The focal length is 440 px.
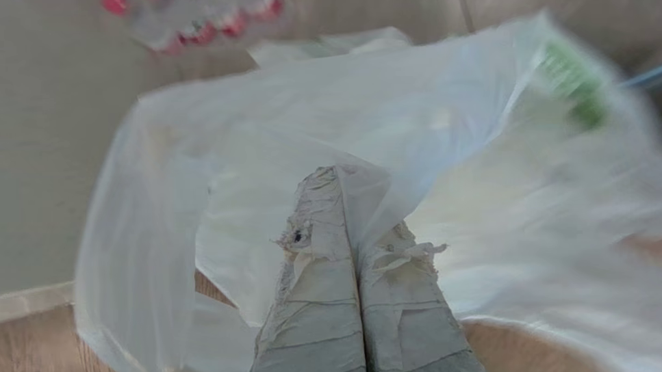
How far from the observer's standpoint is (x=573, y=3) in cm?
67.1

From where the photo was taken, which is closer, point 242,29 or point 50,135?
point 50,135

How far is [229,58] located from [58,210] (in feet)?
1.470

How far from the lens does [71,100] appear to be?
56.6 cm

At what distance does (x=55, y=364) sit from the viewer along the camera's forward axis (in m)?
0.928

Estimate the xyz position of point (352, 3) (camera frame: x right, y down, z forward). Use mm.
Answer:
(35, -313, 774)

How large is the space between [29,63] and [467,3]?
62.8 cm

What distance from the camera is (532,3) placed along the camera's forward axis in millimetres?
686

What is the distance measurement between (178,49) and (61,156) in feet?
1.098

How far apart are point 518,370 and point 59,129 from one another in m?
0.728

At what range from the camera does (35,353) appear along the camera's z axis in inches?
37.28

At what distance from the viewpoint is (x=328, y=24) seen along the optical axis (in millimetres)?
784

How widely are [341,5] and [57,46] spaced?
452 millimetres

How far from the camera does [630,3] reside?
649mm

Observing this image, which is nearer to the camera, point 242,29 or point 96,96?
point 96,96

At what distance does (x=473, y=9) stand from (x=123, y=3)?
537 millimetres

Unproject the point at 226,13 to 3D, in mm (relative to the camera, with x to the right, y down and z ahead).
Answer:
(-166, -274, 702)

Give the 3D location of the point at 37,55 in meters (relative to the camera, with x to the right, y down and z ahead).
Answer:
(-0.368, -0.164, 0.537)

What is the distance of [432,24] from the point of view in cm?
73.0

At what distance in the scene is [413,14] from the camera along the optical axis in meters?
0.742
